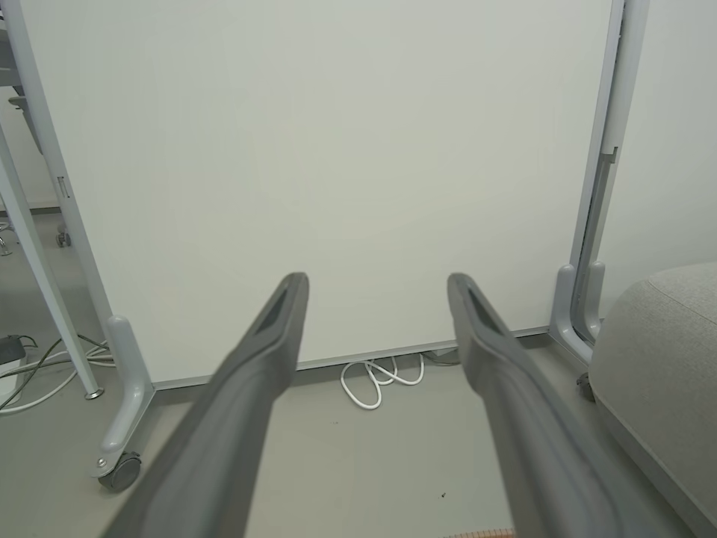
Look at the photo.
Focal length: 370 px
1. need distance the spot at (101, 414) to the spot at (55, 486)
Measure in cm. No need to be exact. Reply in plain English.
The actual distance between the spot at (101, 414) and the spot at (55, 486) is close to 17 cm.
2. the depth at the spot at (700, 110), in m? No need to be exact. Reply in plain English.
The distance from the camera to the spot at (700, 110) is 0.67 m.
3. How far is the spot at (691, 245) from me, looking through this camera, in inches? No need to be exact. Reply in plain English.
The range from the camera to the spot at (691, 245) is 32 in.
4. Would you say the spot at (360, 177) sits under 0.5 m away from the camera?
nope
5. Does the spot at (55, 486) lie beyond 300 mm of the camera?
yep
